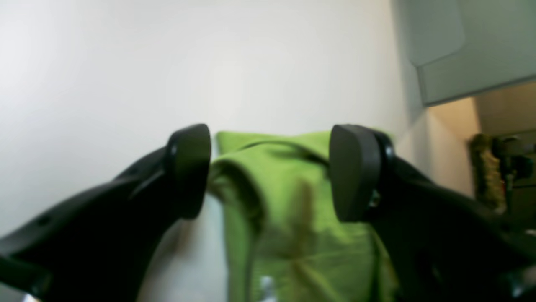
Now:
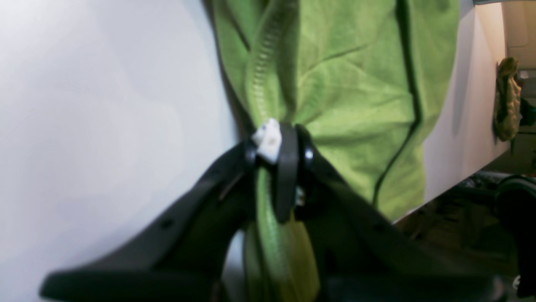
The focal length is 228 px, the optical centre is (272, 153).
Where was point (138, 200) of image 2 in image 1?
out of view
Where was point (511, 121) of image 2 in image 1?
[494, 192]
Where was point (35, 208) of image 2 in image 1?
out of view
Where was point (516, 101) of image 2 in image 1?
[495, 172]
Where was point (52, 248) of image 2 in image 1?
out of view
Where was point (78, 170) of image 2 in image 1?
out of view
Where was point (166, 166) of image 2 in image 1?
out of view
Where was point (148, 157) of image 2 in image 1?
out of view
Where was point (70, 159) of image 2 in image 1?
out of view
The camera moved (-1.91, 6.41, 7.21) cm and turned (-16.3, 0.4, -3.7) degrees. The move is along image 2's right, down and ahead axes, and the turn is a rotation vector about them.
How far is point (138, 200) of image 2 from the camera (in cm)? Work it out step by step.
Match in image 1: out of view, so can't triangulate
Depth by eye ≈ 8.7 cm
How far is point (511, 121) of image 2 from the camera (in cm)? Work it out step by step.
Match in image 1: (494, 192)
Lens distortion: too large to triangulate
Depth by eye ≈ 73.9 cm
